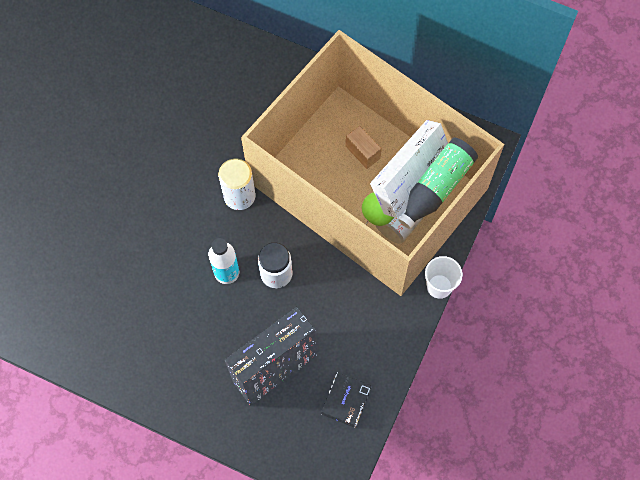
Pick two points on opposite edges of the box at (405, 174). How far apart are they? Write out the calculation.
Physical size ~ 19.6 cm
Edges: (380, 205), (443, 131)
Size in pixels = sqrt((443 - 380)**2 + (205 - 131)**2) = 97 px
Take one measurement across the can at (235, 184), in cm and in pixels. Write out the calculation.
Physical size ~ 6.1 cm
Edges: (221, 187), (252, 181)
Size in pixels = sqrt((252 - 221)**2 + (187 - 181)**2) = 32 px
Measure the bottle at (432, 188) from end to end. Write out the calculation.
Physical size ~ 19.9 cm
Edges: (403, 225), (468, 144)
Size in pixels = sqrt((468 - 403)**2 + (225 - 144)**2) = 104 px
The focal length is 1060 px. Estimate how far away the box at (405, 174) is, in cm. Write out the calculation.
Depth = focal length * physical size / size in pixels = 1060 * 19.6 / 97 = 214.2 cm
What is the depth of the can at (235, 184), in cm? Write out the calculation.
Depth = focal length * physical size / size in pixels = 1060 * 6.1 / 32 = 202.1 cm
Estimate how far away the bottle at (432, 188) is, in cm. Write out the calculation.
Depth = focal length * physical size / size in pixels = 1060 * 19.9 / 104 = 202.8 cm
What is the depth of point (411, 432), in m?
2.785
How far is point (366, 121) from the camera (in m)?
2.275
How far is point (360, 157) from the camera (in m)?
2.219
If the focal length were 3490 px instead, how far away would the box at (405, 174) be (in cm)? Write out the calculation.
Depth = focal length * physical size / size in pixels = 3490 * 19.6 / 97 = 705.2 cm
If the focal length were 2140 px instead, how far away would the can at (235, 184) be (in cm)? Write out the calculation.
Depth = focal length * physical size / size in pixels = 2140 * 6.1 / 32 = 407.9 cm
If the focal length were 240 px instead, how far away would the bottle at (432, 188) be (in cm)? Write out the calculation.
Depth = focal length * physical size / size in pixels = 240 * 19.9 / 104 = 45.9 cm
